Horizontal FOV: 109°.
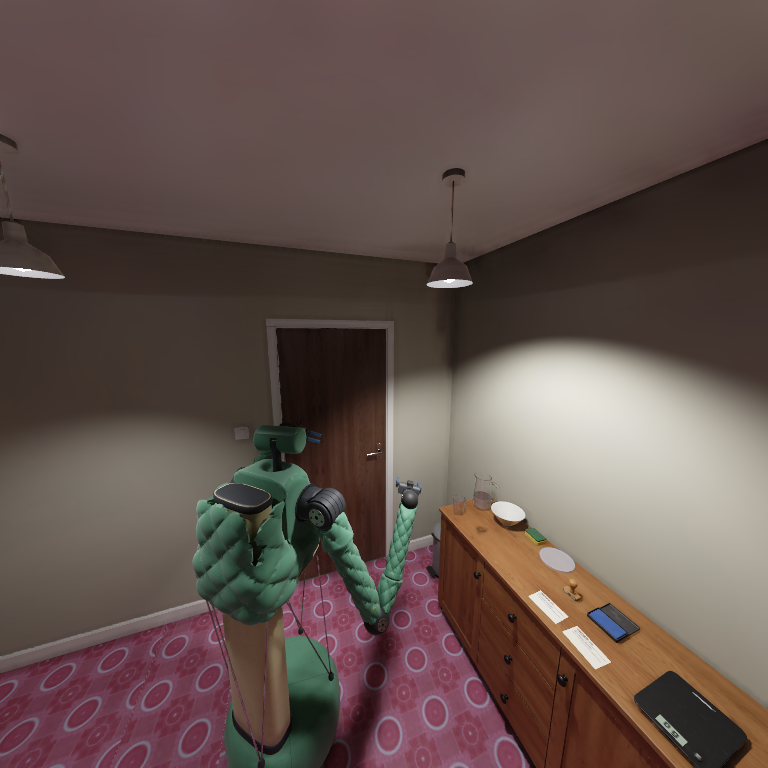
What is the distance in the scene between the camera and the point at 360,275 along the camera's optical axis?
1.938 m

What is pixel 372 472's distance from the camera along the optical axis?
2232 mm

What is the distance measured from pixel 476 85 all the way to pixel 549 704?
2.098m

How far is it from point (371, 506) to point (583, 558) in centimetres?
144.6

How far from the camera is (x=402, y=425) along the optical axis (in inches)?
88.78

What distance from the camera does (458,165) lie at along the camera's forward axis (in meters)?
0.910

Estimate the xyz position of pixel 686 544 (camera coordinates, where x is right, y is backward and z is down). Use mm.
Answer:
(1118, -1002, 593)

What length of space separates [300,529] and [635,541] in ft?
4.675

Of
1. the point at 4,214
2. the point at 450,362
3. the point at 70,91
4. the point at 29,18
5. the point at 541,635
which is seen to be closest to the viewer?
the point at 29,18

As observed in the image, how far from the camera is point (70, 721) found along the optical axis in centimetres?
138.4

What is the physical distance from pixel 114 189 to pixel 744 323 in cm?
225.9

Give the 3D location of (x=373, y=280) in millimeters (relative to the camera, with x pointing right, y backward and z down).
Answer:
(-76, -1976, -754)

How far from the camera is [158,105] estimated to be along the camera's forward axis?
2.209 ft

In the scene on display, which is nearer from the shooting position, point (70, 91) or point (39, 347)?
point (70, 91)

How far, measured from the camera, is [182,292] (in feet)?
5.245

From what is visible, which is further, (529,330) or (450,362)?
(450,362)

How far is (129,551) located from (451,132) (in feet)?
8.864

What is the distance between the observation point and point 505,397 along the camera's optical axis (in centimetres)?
178.8

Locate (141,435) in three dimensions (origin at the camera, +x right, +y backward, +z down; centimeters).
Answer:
(-146.9, -164.3, 31.2)

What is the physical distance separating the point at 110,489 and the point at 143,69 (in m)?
2.024

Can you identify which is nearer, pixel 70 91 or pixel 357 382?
pixel 70 91

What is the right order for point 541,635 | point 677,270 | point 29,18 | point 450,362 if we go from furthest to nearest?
point 450,362 → point 541,635 → point 677,270 → point 29,18

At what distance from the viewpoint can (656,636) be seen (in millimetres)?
1042
